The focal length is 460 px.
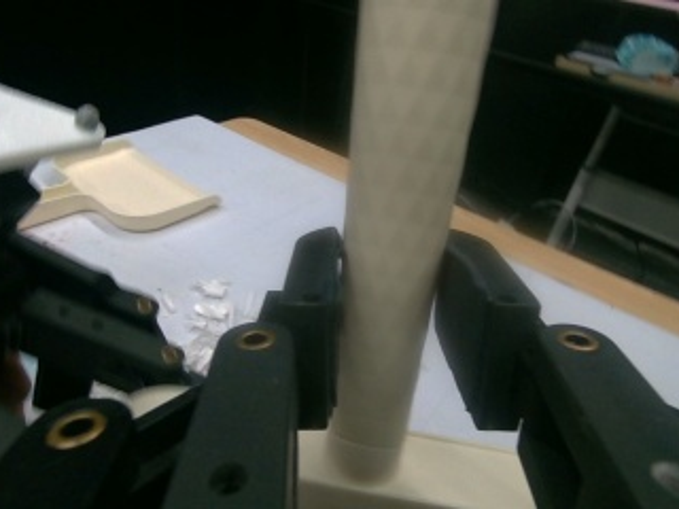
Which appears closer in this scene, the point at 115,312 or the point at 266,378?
the point at 266,378

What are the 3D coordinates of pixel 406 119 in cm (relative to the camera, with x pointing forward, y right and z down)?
(7.8, 1.1, -2.3)

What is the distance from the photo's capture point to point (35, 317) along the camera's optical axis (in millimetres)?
137

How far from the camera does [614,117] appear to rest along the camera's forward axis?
1.422 m

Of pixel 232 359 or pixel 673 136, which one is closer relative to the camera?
pixel 232 359

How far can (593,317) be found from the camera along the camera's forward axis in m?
0.412

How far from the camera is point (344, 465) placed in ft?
0.370

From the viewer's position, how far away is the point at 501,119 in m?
1.787

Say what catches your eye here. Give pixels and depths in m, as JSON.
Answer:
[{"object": "dustpan", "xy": [130, 191], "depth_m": 0.487}, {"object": "upright handle", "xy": [412, 213], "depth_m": 0.084}]

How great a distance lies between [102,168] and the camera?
0.519m

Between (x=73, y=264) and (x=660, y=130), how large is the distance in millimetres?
1655

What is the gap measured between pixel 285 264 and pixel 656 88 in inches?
39.64

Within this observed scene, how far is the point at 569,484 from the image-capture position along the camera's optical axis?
2.42 inches

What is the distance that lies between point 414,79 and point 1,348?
14.2 centimetres

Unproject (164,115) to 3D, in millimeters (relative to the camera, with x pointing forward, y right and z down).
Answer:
(1268, -477, -380)

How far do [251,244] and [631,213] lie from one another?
1509 mm

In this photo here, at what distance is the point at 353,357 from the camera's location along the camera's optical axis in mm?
97

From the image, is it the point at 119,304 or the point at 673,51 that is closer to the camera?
the point at 119,304
